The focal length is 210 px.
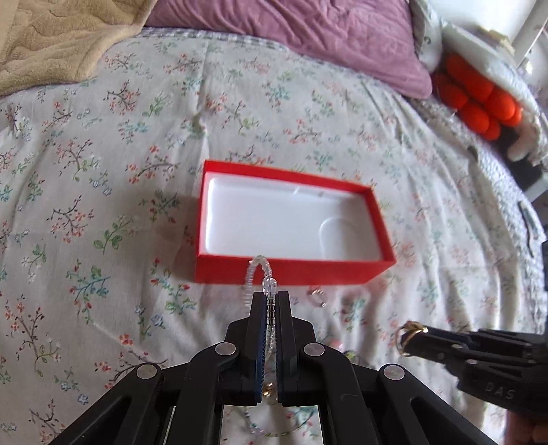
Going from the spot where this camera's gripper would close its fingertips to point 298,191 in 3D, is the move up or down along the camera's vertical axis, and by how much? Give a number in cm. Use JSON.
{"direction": "up", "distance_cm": 7.4}

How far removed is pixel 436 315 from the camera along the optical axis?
0.265m

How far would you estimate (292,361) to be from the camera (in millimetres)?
73

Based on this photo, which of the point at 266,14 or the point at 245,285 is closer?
the point at 245,285

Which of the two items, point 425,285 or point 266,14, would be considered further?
point 266,14

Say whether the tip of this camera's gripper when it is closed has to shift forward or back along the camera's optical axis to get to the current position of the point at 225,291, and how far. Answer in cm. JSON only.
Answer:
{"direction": "forward", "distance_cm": 8.4}

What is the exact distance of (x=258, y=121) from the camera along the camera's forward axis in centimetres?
32.7

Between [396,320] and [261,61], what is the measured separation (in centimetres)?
44.0

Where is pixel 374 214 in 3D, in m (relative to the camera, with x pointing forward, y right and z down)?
(0.254, 0.107, -0.017)

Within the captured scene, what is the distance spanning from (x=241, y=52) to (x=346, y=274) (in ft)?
1.334

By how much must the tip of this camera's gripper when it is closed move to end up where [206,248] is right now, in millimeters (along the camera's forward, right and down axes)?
(58, -52, -21)

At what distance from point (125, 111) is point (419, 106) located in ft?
2.429

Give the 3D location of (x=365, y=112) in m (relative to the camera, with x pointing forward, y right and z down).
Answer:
(0.401, 0.165, -0.213)

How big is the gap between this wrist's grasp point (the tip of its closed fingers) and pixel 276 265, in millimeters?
58

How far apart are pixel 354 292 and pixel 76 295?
0.891 feet

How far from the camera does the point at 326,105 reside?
1.236ft

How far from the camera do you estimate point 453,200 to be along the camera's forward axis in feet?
1.317

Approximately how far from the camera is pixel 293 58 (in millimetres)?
414

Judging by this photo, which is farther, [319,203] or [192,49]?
[192,49]

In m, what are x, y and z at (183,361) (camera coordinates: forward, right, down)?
(0.172, -0.073, 0.106)

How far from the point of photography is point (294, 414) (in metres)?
0.172

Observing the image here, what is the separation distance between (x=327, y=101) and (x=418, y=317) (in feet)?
1.170

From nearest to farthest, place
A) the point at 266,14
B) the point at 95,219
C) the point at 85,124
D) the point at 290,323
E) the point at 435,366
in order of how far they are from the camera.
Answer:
1. the point at 290,323
2. the point at 95,219
3. the point at 435,366
4. the point at 85,124
5. the point at 266,14

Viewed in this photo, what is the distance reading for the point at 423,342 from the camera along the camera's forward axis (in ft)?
0.485

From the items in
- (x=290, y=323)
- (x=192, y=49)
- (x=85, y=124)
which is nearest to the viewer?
(x=290, y=323)

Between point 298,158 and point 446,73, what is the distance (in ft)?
2.647

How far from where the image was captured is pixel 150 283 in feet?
0.623
